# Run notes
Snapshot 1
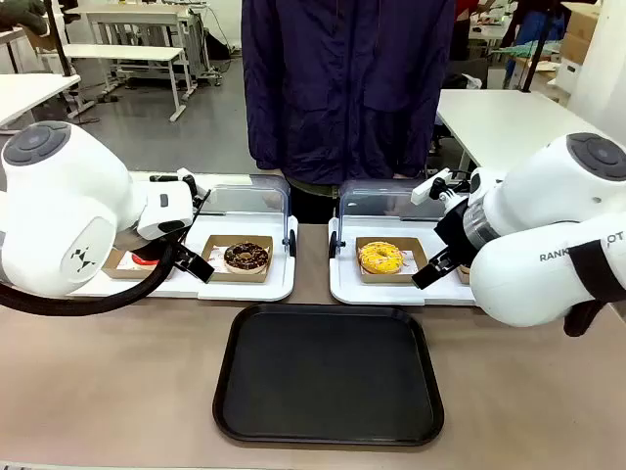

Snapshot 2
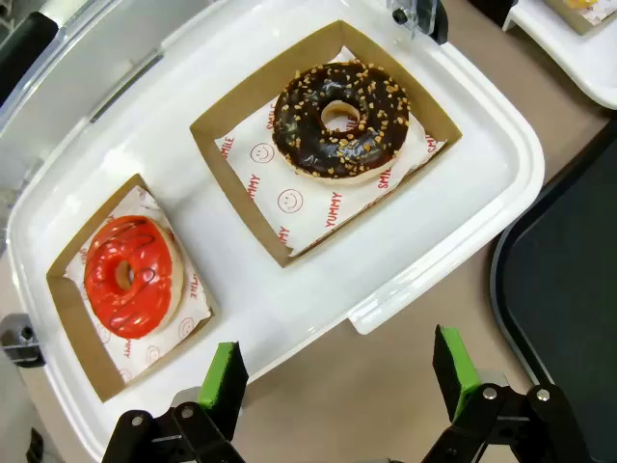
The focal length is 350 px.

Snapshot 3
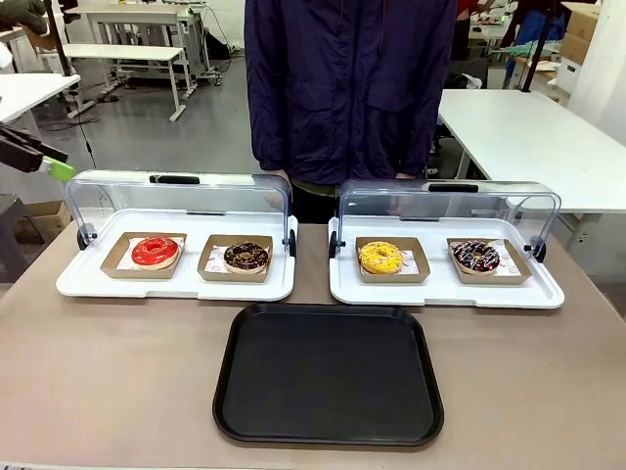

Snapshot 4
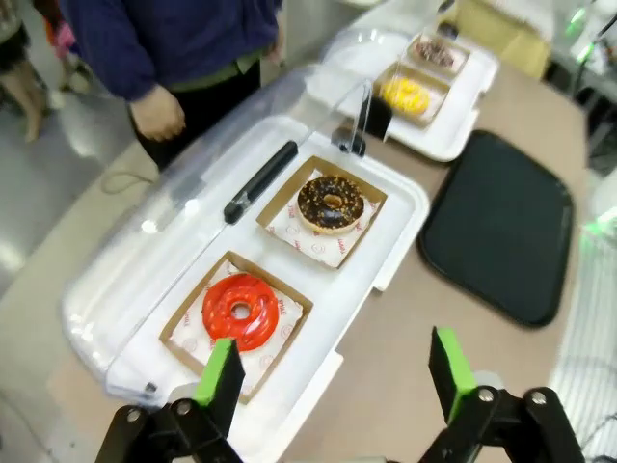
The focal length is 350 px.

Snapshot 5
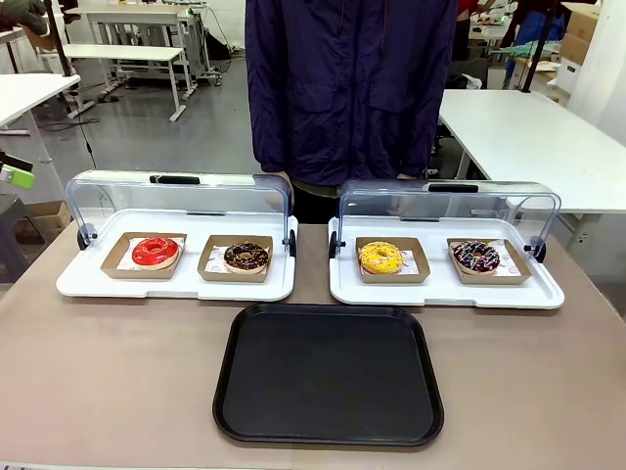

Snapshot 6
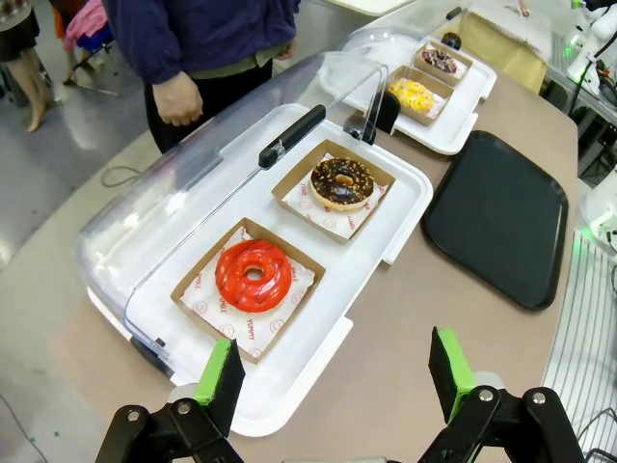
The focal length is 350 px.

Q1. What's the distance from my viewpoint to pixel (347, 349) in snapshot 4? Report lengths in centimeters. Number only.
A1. 41.6

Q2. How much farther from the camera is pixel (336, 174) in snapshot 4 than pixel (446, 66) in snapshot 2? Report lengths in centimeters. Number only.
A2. 29.6

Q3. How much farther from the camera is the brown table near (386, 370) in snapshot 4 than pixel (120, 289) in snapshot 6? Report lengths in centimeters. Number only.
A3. 16.6

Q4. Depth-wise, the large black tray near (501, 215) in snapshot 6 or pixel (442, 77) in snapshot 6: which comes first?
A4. large black tray near (501, 215) in snapshot 6

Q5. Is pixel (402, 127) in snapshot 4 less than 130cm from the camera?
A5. Yes.

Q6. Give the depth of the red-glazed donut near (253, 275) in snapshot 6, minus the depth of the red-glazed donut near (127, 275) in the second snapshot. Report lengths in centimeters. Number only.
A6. 18.0

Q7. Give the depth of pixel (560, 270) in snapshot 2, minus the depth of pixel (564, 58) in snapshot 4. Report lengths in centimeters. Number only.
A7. -88.7

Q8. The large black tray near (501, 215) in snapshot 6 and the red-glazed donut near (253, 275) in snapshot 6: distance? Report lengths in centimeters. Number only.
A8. 43.4

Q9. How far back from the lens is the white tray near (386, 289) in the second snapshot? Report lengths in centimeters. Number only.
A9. 21.4

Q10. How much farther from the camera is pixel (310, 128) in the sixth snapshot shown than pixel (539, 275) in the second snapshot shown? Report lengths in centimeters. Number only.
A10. 10.7

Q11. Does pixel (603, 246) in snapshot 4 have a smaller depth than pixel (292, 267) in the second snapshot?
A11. No.

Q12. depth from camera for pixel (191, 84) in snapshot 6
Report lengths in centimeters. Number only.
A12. 64.1

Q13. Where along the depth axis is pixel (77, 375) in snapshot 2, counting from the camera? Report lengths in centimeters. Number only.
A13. 26.8

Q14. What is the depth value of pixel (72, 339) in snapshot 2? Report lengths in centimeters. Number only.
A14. 24.9

